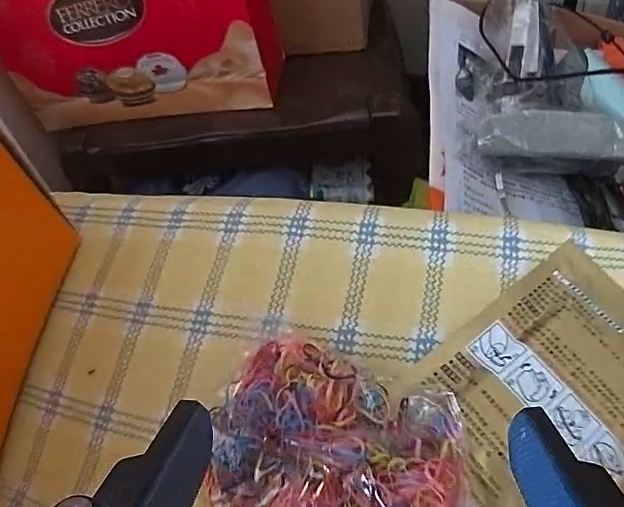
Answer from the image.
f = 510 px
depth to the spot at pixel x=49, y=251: 0.21 m
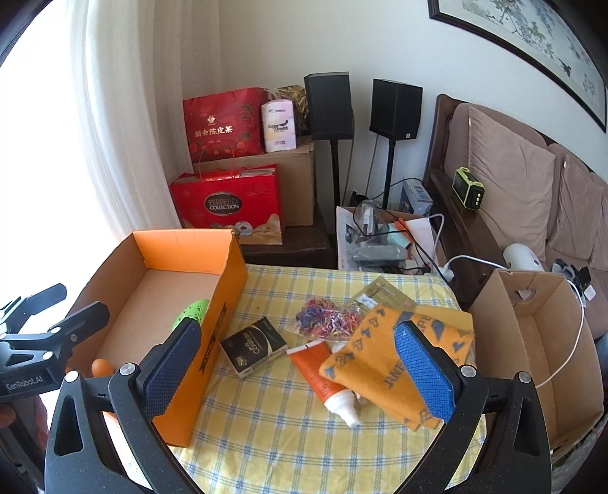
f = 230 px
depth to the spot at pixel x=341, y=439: 0.20 m
